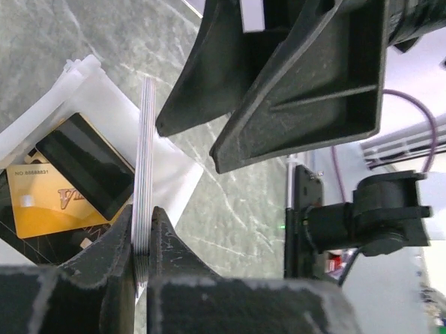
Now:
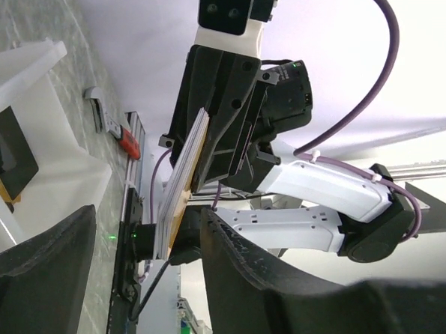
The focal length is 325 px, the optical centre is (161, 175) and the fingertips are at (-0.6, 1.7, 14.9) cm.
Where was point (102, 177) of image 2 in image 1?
[186, 179]
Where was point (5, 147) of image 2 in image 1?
[84, 173]
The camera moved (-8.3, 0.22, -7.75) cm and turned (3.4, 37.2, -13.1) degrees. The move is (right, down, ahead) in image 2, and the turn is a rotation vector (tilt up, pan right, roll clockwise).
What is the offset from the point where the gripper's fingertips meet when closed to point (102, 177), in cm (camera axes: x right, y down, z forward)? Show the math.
Same point in image 1: (186, 179)
Lens distortion: small
Corrected for the turn = (186, 179) rotated by (-3.4, -37.2, 13.1) degrees = (-51, 180)
Parallax in x = -51 - 102 = -153 px
Pixels from centre = -51 - 161 = -212 px
Depth = (focal length * move right - pixels from centre * move ahead) / parallax = (325 * (-8.3) - (-212) * (-7.75)) / (-153) = (-2697.5 - 1643) / (-153) = -4340.5 / (-153) = 28.4 cm
Right of the camera = (x - centre x) * depth / focal length = (102 - 161) * 28.4 / 325 = -5.2 cm
Down from the camera = (y - centre y) * depth / focal length = (177 - 175) * 28.4 / 325 = 0.2 cm
Offset = (right, down, depth) - fingertips = (-5.2, 0.2, 28.4) - (-0.6, 1.7, 14.9) = (-4.6, -1.5, 13.5) cm
Would the fingertips close on that exact spot? no
